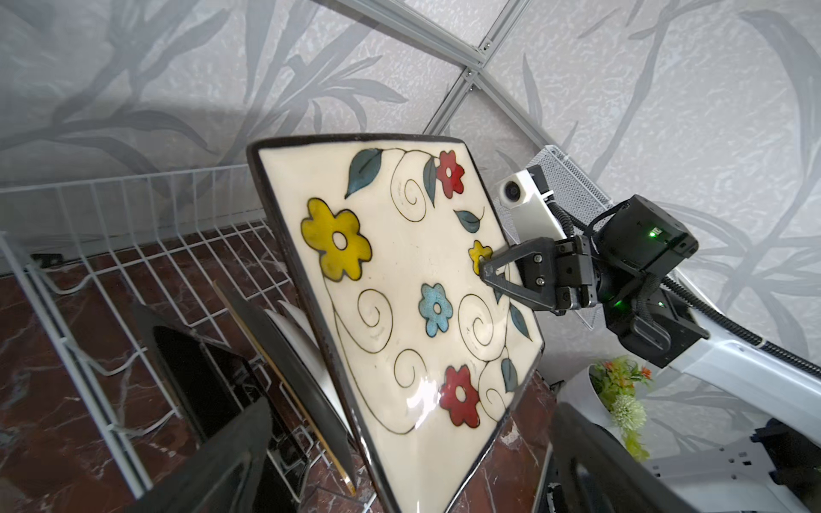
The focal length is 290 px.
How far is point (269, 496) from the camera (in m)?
0.189
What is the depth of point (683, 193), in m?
0.572
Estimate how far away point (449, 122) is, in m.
0.800
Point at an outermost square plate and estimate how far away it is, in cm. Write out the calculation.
Pixel: (383, 218)
Edges: (349, 134), (479, 462)
Size in pixels = √((479 - 349)² + (462 - 134)²) = 353 px
Real size ≈ 21.5 cm
Distance from the camera = focal length × real size / size in pixels = 290 × 21.5 / 353 = 17.7 cm
